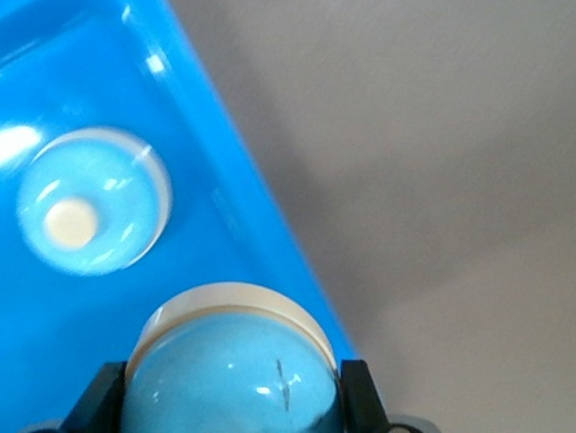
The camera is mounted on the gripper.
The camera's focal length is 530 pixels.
depth of pixel (x=384, y=47): 23.3 cm.
lens-to-pixel (x=179, y=388) distance: 12.5 cm.
pixel (x=201, y=261) camera depth: 25.3 cm.
distance pixel (x=213, y=98) to pixel (x=323, y=375): 11.5 cm.
pixel (x=546, y=198) camera depth: 25.6 cm.
range to pixel (x=323, y=375): 13.5 cm.
pixel (x=545, y=80) camera range: 24.0 cm.
